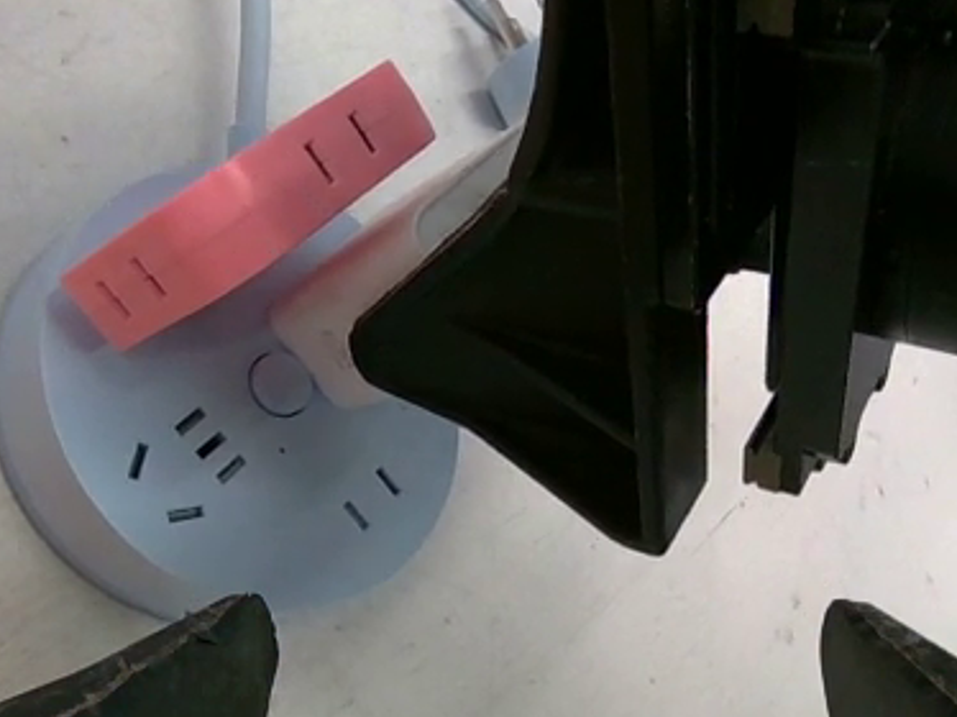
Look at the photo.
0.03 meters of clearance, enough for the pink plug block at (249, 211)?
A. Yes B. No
A.
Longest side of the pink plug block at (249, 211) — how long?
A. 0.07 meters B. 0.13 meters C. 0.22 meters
A.
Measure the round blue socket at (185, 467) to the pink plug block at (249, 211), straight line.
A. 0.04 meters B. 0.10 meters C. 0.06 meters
C.
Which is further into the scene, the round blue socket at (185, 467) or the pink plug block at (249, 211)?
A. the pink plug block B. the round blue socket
B.
